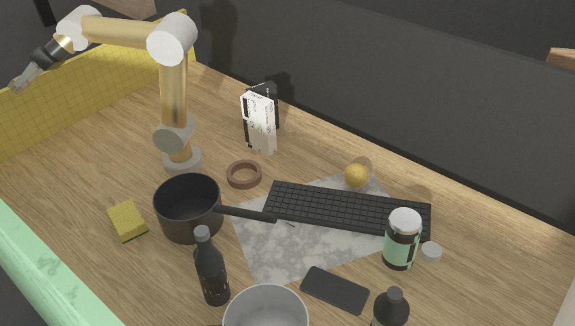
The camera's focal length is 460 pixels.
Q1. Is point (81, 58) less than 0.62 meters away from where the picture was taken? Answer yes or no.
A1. no

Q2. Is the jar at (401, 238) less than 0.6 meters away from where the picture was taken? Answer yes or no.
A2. no

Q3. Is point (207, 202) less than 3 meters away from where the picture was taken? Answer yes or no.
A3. yes

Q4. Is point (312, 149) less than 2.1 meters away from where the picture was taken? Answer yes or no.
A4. yes

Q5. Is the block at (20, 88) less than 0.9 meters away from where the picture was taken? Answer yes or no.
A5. no

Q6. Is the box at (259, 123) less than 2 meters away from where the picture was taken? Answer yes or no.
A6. yes

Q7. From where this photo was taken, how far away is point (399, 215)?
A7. 1.01 meters

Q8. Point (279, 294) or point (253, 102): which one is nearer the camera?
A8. point (279, 294)

